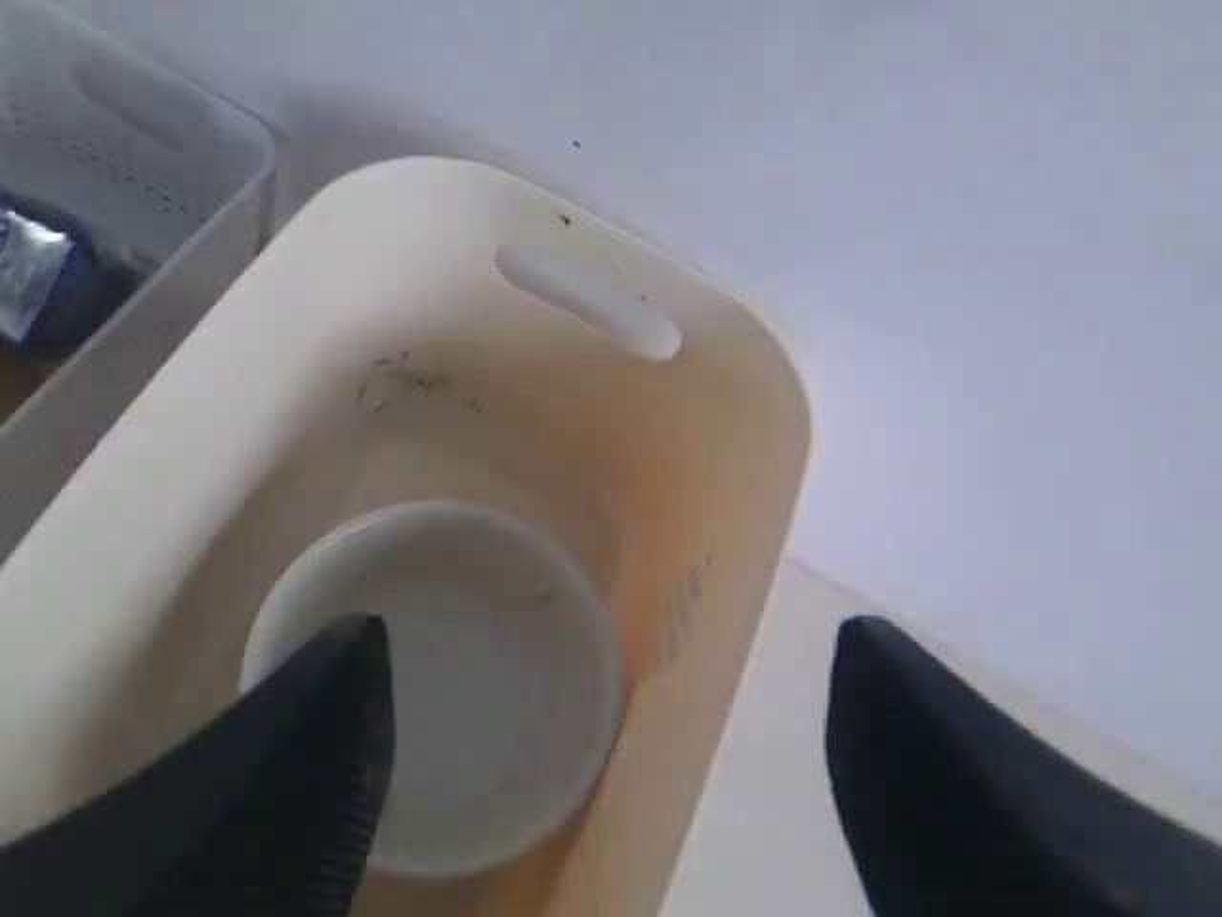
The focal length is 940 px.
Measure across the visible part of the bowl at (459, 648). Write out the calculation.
True size ≈ 12.7 cm
Edges: (338, 528), (554, 828)
Apparent size = √((554 − 338)² + (828 − 528)²) = 370 px
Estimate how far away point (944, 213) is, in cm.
26.8
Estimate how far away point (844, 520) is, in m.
0.405
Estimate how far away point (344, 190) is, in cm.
29.9
